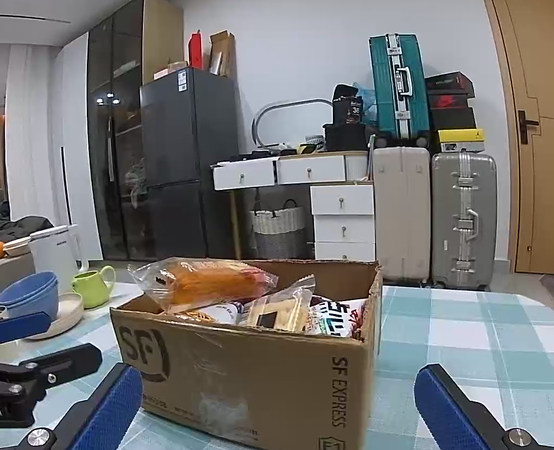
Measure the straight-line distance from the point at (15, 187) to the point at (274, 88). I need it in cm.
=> 303.7 cm
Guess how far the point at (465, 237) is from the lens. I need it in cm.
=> 172.9 cm
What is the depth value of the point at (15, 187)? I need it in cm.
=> 293.9 cm
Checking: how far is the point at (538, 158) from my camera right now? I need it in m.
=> 1.905 m
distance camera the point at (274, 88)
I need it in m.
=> 2.618 m
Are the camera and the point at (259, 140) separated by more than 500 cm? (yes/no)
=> No
